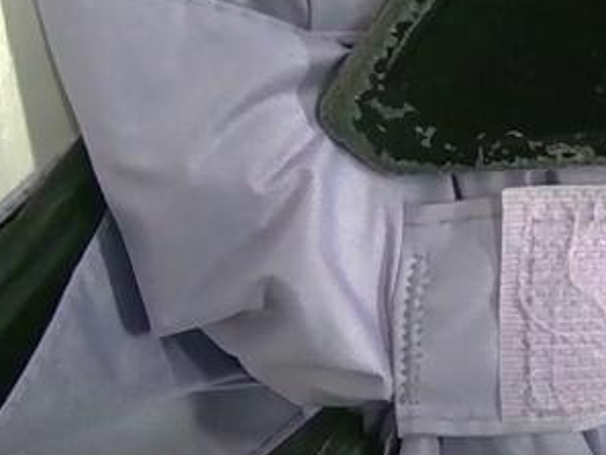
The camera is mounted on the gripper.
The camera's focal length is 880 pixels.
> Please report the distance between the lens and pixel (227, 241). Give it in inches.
4.5 inches
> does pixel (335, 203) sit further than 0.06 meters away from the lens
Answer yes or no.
yes
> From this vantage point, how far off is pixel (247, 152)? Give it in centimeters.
11.2 centimeters
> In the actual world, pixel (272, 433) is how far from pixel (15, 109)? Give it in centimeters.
5.9 centimeters
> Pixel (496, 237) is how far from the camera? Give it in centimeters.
10.6 centimeters
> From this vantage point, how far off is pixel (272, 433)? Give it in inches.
5.6 inches
